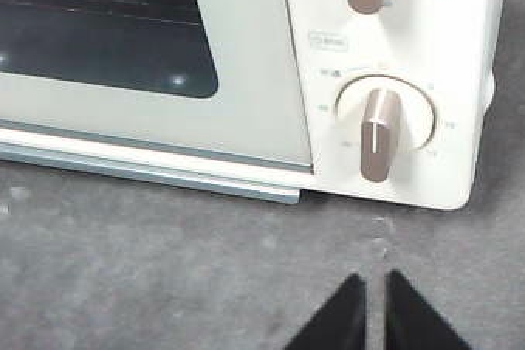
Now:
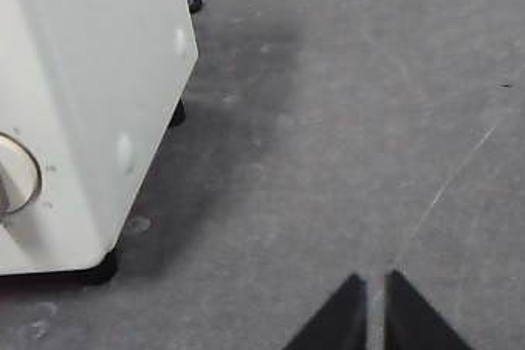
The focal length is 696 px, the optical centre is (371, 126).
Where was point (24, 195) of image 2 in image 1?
[414, 143]
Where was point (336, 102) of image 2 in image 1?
out of view
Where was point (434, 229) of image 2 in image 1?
out of view
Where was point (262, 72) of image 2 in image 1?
out of view
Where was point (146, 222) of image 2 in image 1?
hidden
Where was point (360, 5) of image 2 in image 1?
out of view
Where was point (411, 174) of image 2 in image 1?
out of view
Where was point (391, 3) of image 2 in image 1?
out of view
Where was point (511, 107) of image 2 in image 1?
out of view
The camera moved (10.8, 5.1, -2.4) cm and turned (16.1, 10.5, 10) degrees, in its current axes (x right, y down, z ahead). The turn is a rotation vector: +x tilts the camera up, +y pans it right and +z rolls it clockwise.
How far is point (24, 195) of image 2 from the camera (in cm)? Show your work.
In image 1: (414, 143)
Lens distortion: small
Without the rotation = (414, 143) rotated by (-16.1, -10.5, -10) degrees = (305, 349)
Disparity in x = 305 - 24 = 281 px
Pixels from centre = 305 - 371 = -66 px
Depth = (focal length · move right - pixels from centre · move ahead) / disparity = (696 · 10.8 - (-66) · (-2.4)) / 281 = (7516.8 - 158.4) / 281 = 7358.4 / 281 = 26.2 cm
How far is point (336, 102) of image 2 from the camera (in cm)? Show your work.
In image 1: out of view, so can't triangulate
Depth by eye ≈ 45.5 cm
